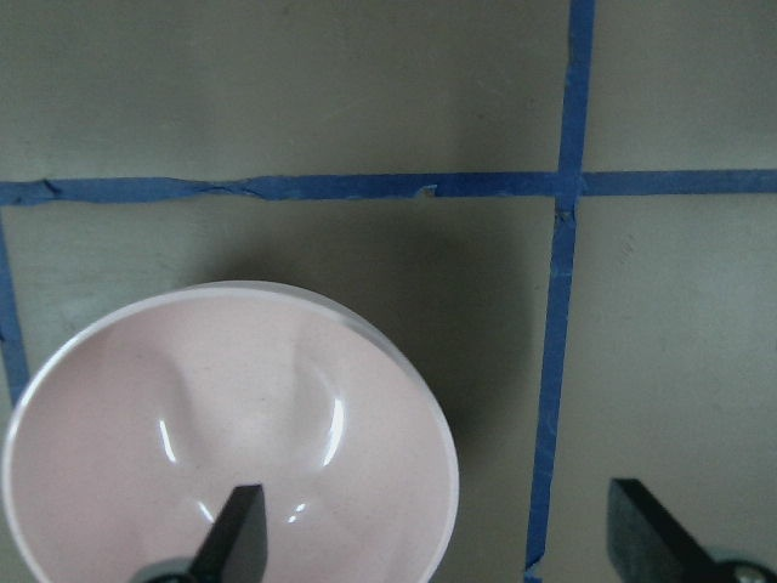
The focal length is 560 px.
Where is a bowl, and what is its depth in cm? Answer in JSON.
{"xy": [200, 391], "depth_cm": 24.9}
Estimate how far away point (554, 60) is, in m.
0.22
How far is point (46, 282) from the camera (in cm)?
23.0
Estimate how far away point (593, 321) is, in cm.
24.9
